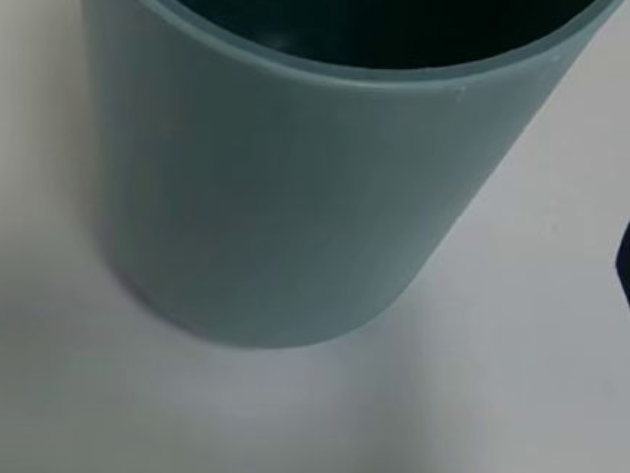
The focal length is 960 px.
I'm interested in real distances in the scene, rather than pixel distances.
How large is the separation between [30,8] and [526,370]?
14.1cm

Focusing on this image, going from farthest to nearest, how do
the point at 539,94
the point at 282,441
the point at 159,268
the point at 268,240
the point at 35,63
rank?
the point at 35,63 → the point at 282,441 → the point at 159,268 → the point at 268,240 → the point at 539,94

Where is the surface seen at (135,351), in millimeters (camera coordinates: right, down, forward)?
(-37, 24, 193)

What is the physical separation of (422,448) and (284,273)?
2.48 inches

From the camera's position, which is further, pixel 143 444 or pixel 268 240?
pixel 143 444

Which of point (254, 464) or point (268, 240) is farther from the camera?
point (254, 464)

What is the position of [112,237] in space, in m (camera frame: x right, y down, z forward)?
(-0.041, 0.000, 0.187)

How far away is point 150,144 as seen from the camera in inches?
5.11

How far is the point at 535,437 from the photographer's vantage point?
20.0cm

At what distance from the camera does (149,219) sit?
6.01 inches

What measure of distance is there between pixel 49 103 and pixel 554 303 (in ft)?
0.40

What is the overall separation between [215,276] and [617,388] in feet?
0.32

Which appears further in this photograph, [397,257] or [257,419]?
[257,419]

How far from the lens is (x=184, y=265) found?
0.522 feet

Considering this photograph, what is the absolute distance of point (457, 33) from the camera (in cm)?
17.5

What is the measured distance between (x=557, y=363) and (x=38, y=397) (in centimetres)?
10.8

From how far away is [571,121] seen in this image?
23.6cm

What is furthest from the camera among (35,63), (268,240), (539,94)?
(35,63)

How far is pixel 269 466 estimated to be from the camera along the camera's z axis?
0.615 feet

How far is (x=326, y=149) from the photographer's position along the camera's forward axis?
11.3 cm

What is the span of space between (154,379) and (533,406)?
7.8 cm

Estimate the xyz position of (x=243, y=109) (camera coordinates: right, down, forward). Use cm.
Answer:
(-0.9, -1.4, 10.9)

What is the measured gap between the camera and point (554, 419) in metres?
0.20
